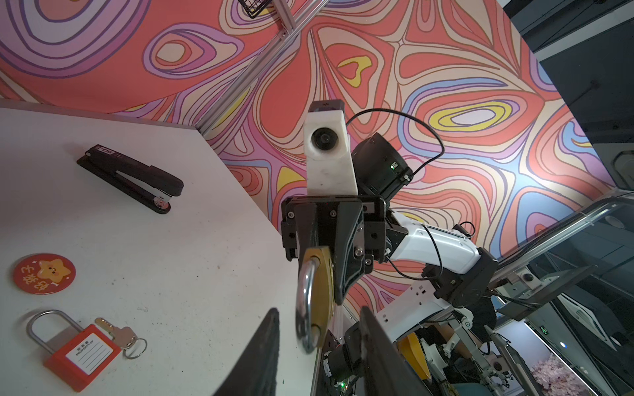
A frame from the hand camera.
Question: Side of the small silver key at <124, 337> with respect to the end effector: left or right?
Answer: Left for the small silver key at <124, 337>.

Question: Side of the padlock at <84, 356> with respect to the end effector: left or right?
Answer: Left for the padlock at <84, 356>.

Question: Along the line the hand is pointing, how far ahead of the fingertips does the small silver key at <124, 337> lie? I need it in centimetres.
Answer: 12.2 cm along the approach axis.

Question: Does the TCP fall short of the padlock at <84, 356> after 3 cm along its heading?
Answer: yep

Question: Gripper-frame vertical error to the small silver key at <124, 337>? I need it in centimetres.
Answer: The gripper should go 19.6 cm down.

